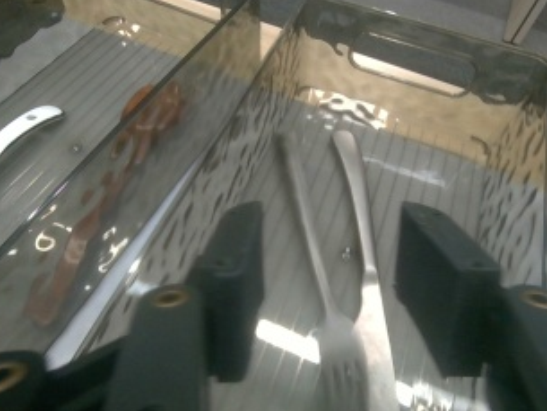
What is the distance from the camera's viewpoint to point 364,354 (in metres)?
0.203

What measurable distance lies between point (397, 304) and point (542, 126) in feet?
0.414

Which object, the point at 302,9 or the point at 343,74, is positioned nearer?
the point at 302,9

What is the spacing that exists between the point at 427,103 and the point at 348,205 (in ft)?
0.321

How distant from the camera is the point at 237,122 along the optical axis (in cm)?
20.0

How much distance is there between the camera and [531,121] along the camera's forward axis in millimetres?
221

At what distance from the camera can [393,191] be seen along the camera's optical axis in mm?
258

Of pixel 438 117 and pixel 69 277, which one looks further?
pixel 438 117

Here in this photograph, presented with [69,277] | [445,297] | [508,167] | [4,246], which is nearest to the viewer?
[445,297]

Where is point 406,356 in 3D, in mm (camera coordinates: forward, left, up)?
(204, -71, -81)

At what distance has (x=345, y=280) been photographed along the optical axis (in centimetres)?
22.5

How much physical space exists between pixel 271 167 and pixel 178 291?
199mm

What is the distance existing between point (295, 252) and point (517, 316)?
0.584 feet

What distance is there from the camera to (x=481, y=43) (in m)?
0.229

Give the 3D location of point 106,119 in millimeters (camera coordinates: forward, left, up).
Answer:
(283, 118, 61)

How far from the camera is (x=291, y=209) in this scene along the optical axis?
25.0 cm

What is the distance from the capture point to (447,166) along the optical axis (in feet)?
0.886

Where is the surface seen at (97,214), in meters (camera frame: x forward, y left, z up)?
(0.195, 0.085, -0.004)

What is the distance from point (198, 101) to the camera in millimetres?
237

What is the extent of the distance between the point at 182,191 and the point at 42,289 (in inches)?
3.14

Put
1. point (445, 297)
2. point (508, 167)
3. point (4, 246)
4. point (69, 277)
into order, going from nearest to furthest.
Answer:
point (445, 297) → point (4, 246) → point (69, 277) → point (508, 167)

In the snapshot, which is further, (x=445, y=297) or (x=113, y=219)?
(x=113, y=219)

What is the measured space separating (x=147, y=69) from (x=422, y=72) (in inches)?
8.10
